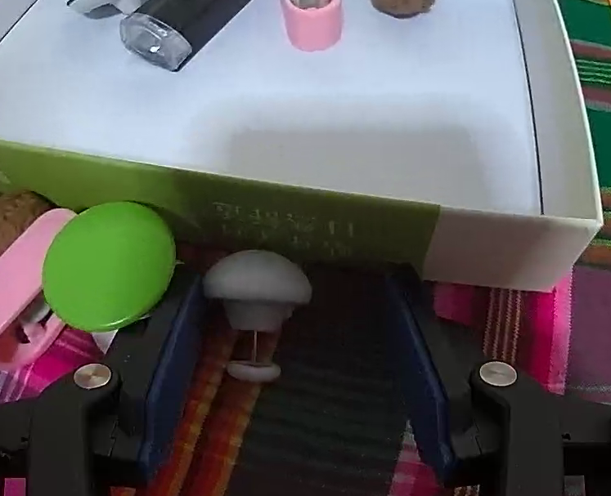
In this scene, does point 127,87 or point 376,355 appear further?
point 127,87

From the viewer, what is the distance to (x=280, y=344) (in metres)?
0.127

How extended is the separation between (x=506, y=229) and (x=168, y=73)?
134mm

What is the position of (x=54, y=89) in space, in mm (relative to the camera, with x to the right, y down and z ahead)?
(-101, -60, 176)

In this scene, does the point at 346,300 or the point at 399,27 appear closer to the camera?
the point at 346,300

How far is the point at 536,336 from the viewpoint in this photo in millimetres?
121

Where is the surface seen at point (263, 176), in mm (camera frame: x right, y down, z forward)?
(-13, -22, 150)

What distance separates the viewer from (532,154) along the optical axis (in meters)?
0.145

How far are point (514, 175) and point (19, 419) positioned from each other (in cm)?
14.1

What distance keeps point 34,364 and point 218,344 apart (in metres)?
0.054

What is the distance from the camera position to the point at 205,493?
0.109m

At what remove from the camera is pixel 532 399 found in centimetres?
7.5

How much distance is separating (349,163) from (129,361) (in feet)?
0.297

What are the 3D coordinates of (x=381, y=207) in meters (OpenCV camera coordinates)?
(0.016, -0.008, 0.102)

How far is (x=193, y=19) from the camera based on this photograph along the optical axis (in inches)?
6.59

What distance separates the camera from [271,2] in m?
0.191

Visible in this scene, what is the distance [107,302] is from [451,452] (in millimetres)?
74

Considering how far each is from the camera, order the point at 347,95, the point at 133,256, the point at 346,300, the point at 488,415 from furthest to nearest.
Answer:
1. the point at 347,95
2. the point at 346,300
3. the point at 133,256
4. the point at 488,415

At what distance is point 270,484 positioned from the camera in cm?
11.0

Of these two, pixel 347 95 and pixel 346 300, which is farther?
pixel 347 95

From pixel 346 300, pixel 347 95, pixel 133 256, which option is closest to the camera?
pixel 133 256

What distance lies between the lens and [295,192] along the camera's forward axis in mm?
103

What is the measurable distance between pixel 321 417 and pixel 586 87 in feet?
0.480
